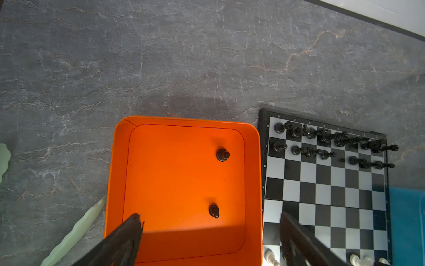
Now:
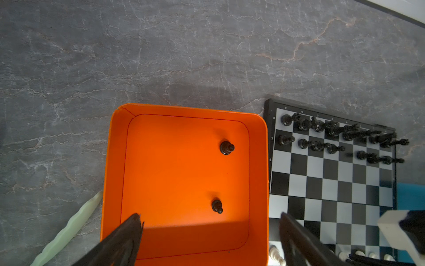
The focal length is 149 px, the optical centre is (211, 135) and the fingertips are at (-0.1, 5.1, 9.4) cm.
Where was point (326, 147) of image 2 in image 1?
[318, 153]
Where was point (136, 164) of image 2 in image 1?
[137, 171]
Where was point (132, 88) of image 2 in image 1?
[134, 100]
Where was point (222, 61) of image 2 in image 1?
[218, 73]
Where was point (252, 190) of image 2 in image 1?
[247, 195]
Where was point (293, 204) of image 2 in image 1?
[287, 208]
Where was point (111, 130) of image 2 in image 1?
[115, 140]
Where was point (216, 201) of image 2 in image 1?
[213, 206]
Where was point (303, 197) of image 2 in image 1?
[297, 202]
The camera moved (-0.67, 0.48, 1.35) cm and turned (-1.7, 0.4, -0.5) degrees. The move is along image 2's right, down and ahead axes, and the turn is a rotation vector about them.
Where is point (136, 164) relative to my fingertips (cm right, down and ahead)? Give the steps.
In image 1: (137, 171)
Lens distortion: small
Corrected for the turn = (137, 171) rotated by (1.7, -0.4, 0.5) degrees = (136, 166)
Disparity in y = 166 − 164 = 2 px, too small to triangulate
Estimated depth ≈ 20.8 cm
Right of the camera ≈ -10.4 cm
Down from the camera ≈ 3.8 cm
From the fingertips = (right, down, depth) − fingertips = (-10.4, 3.8, 20.8) − (-0.1, 5.1, 9.4) = (-10.3, -1.3, 11.4) cm
Would closing now pinch that exact spot? no
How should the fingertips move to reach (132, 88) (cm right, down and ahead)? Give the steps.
In image 1: (134, 100)
Lens distortion: small
Corrected for the turn = (134, 100) rotated by (1.7, -0.4, 0.5) degrees = (132, 94)
Disparity in y = 94 − 88 = 6 px, too small to triangulate
Estimated depth ≈ 21.9 cm
Right of the camera ≈ -11.6 cm
Down from the camera ≈ -6.4 cm
From the fingertips = (right, down, depth) − fingertips = (-11.6, -6.4, 21.9) − (-0.1, 5.1, 9.4) = (-11.5, -11.5, 12.5) cm
Would closing now pinch that exact spot? no
